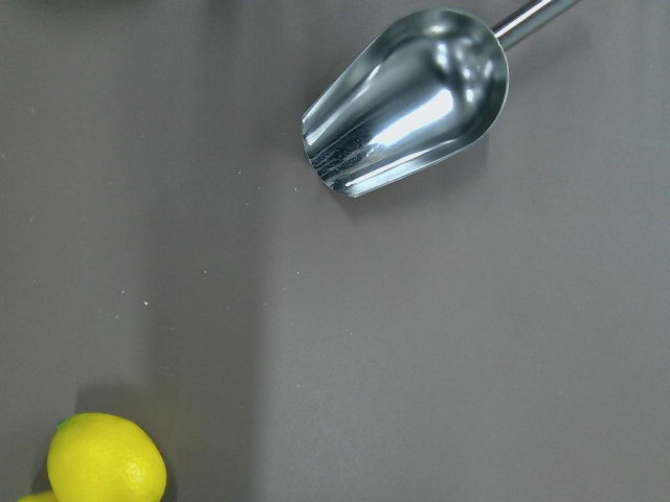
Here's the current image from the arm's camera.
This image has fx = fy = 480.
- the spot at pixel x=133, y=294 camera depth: 37.3 centimeters.
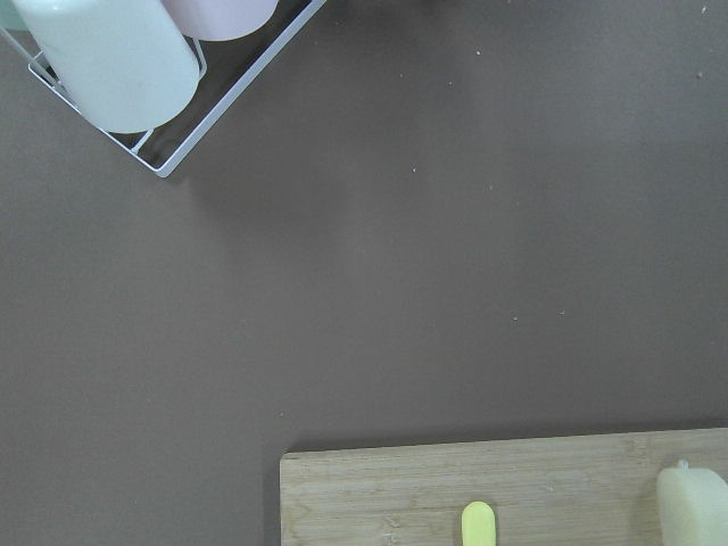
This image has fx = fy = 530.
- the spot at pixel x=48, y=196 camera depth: 38.8 centimeters.
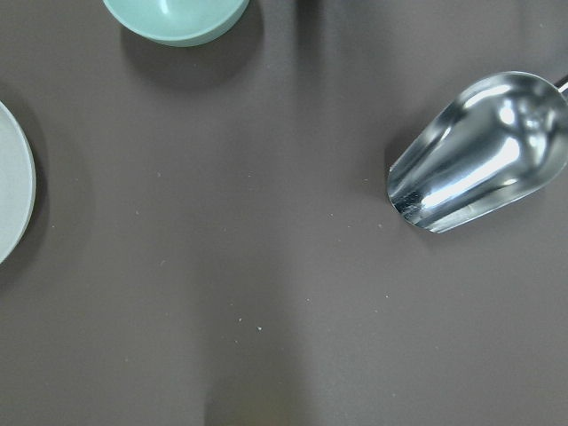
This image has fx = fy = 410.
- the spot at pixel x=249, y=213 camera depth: 37.7 centimeters.
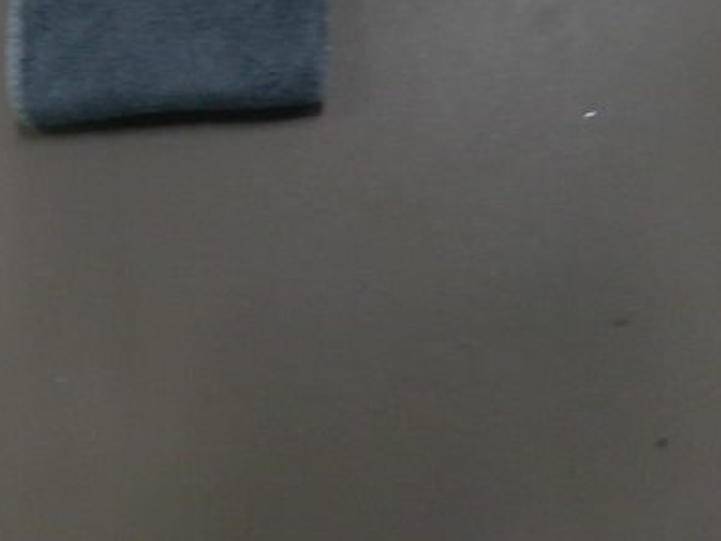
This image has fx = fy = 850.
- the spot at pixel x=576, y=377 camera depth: 30.3 centimeters.
